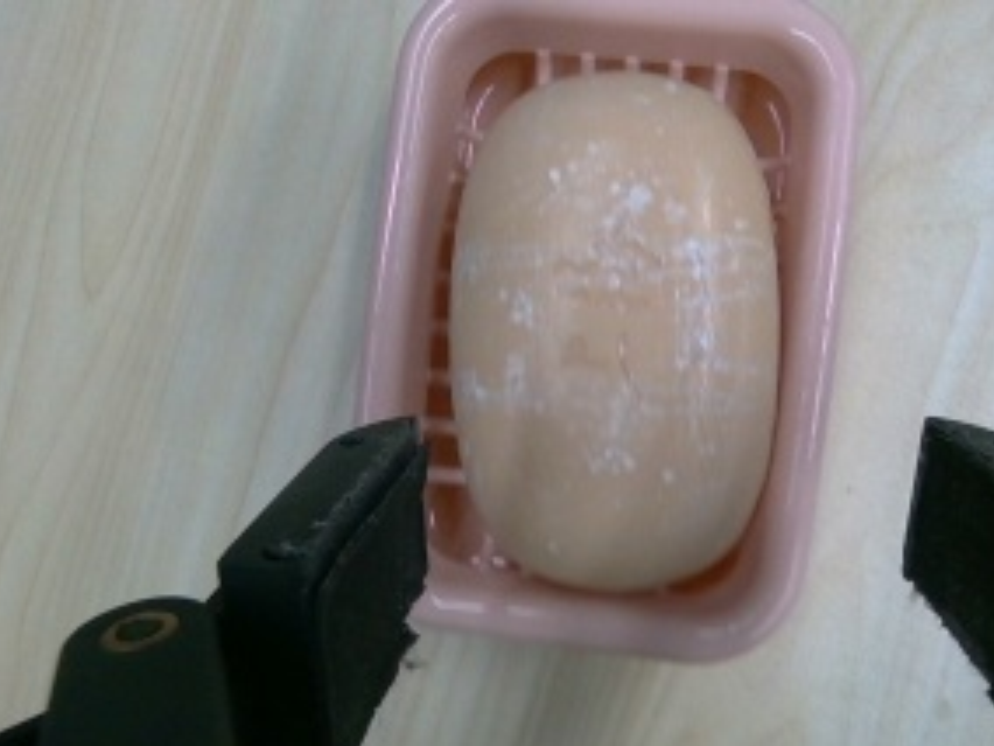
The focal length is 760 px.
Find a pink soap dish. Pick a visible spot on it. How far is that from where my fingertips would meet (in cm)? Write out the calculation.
Where the fingertips would meet: at (671, 464), depth: about 11.2 cm
Pink soap dish: at (757, 50), depth: about 13.8 cm
Ahead = object depth - fingertip depth = 13.8 - 11.2 = 2.6 cm
Right of the fingertips: about 1.8 cm
Down from the fingertips: about -7.4 cm
Total distance = sqrt(ahead^2 + right^2 + down^2) = sqrt(2.6^2 + 1.8^2 + (-7.4)^2) = 8.0 cm
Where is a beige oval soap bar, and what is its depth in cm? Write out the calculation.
Pixel: (614, 260)
Opposite edges: (616, 75), (616, 590)
Apparent size = 590 - 75 = 515 px
Actual size: about 8.8 cm
Distance = focal length * actual size / apparent size = 760 * 8.8 / 515 = 13.0 cm
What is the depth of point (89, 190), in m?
0.18
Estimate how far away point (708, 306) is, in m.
0.12
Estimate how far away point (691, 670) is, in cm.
16.8
